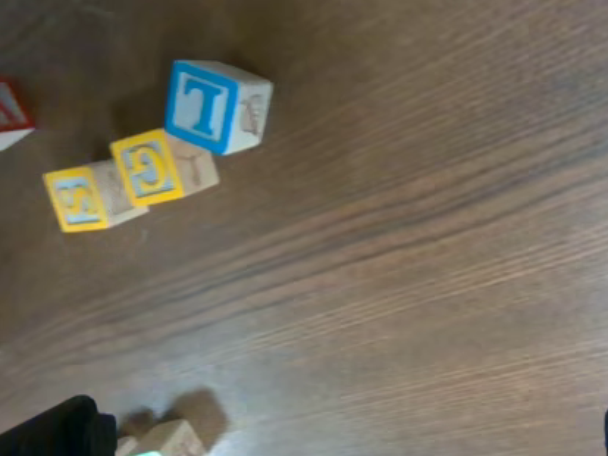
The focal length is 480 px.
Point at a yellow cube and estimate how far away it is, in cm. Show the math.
Pixel: (166, 166)
Opposite edges: (153, 130), (176, 197)
Span in the image = √((176 − 153)² + (197 − 130)²) = 71 px
Physical span ≈ 3.0 cm
Depth = focal length × physical span ÷ span in the image = 480 × 3.0 ÷ 71 = 20.3 cm
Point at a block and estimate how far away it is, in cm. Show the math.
Pixel: (218, 96)
Opposite edges: (167, 97), (266, 118)
Span in the image = √((266 − 167)² + (118 − 97)²) = 101 px
Physical span ≈ 4.3 cm
Depth = focal length × physical span ÷ span in the image = 480 × 4.3 ÷ 101 = 20.4 cm
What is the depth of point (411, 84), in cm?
19.6
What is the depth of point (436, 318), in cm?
22.7
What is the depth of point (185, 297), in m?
0.271
